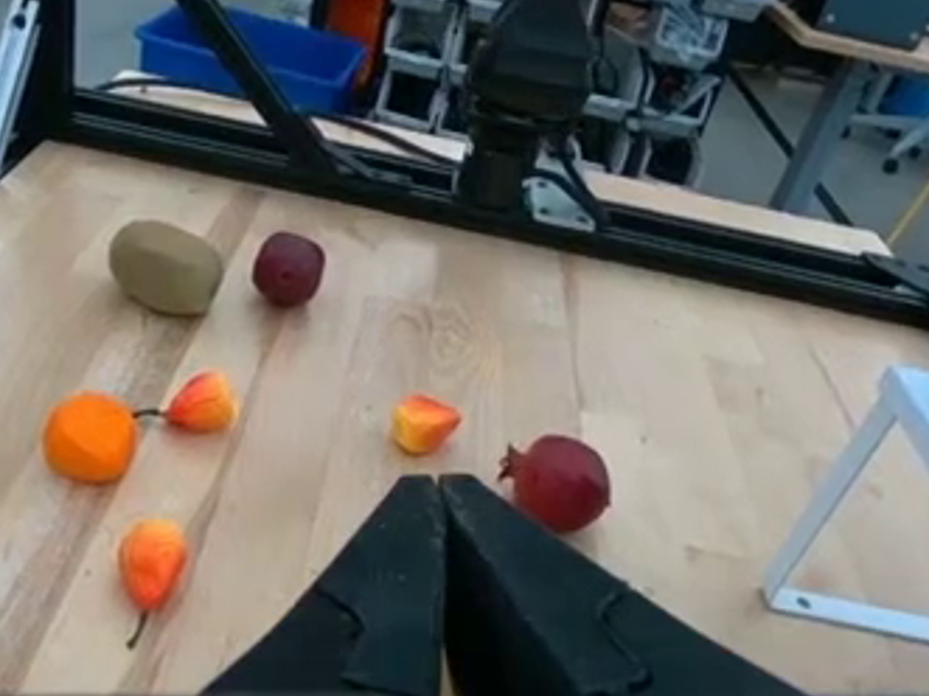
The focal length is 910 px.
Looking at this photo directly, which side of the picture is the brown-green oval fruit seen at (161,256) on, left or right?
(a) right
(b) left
(b) left

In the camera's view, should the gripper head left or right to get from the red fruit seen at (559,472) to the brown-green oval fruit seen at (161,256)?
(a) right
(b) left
(b) left

